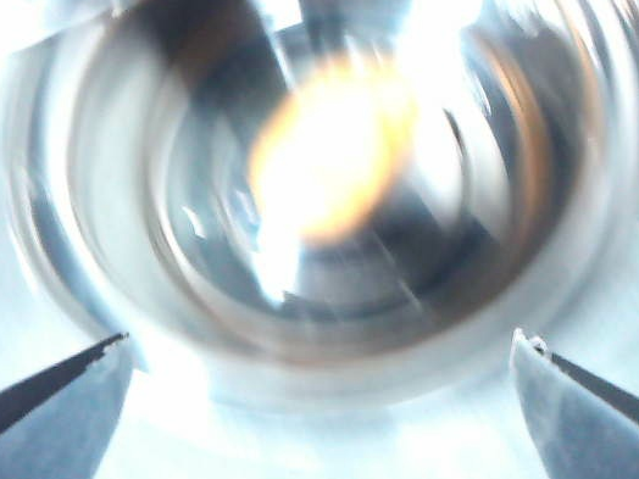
Q: How far back from the lens is the spot at <44, 411>? Answer in mm.
A: 81
Q: I want the depth gap: how far behind the spot at <90, 383> is the spot at <385, 455>? Answer in mm.
A: 223
Q: Which is farther out, the spot at <12, 60> or the spot at <57, 369>?
A: spot at <12, 60>
Q: How far away from the viewer does the spot at <633, 285> sit? Answer in mm.
A: 311
Q: How far do you reckon the spot at <57, 369> is from the spot at <90, 383>? Answer in mm.
A: 6
